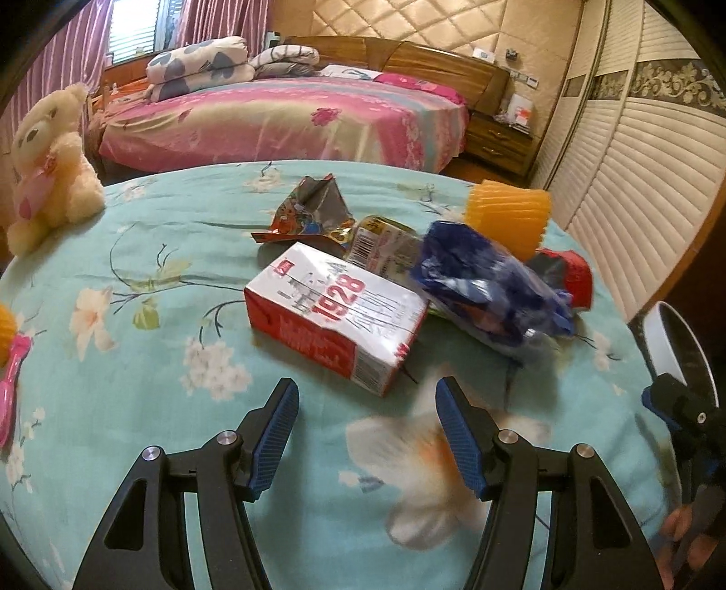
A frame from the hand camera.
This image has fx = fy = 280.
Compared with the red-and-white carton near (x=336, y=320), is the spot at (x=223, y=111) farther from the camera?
yes

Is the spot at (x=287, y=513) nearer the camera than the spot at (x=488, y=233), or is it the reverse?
the spot at (x=287, y=513)

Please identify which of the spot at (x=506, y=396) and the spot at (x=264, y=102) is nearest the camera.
the spot at (x=506, y=396)

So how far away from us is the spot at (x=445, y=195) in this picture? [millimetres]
roughly 308 mm

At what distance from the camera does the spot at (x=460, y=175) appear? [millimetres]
roughly 1588 mm

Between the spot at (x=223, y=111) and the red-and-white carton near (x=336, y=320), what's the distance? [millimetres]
roughly 842 mm

